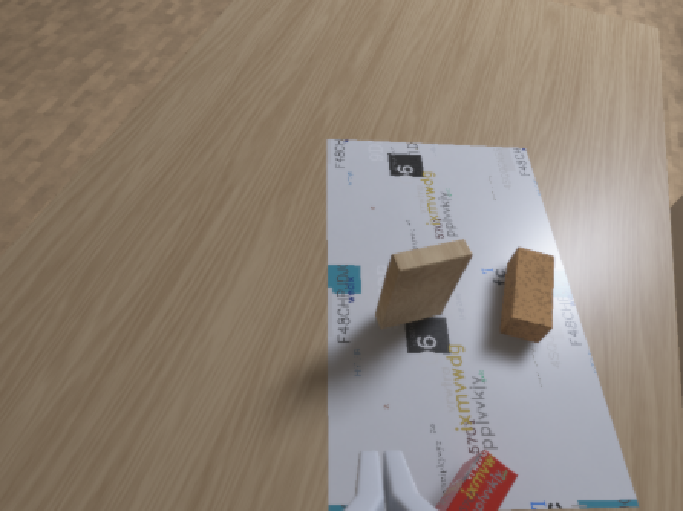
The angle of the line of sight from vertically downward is 36 degrees.
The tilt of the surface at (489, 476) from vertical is 90 degrees.
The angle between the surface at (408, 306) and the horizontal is 90 degrees.
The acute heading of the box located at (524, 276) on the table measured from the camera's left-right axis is 75 degrees.
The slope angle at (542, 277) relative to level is 0 degrees.
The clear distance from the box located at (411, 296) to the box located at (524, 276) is 0.057m.
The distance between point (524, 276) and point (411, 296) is 0.126m.
